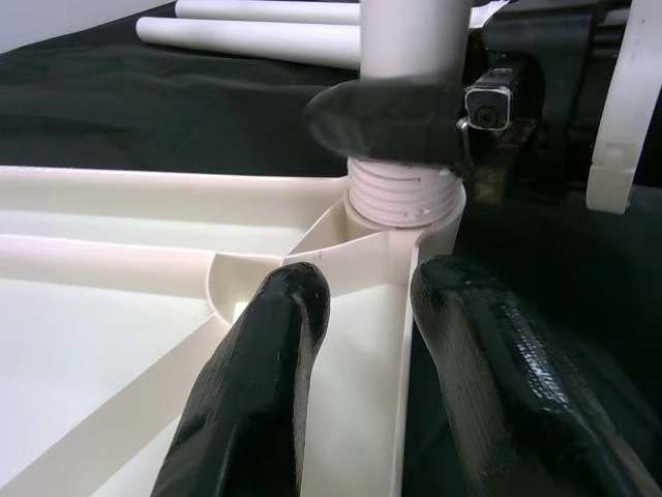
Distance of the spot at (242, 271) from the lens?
Maybe 165mm.
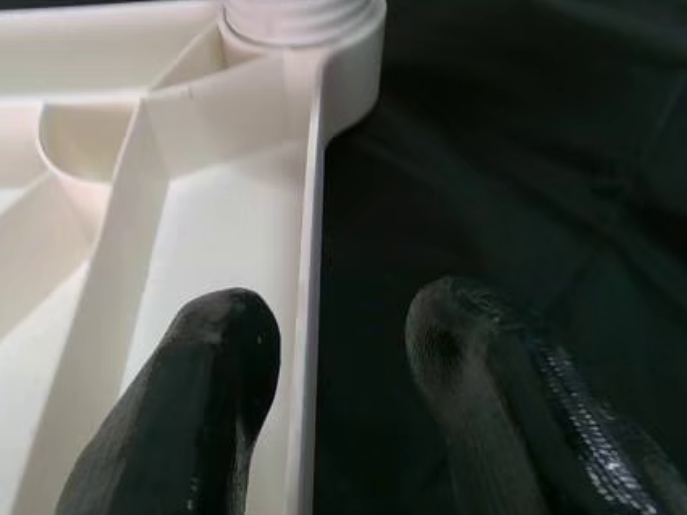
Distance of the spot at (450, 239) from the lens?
Maybe 176mm.
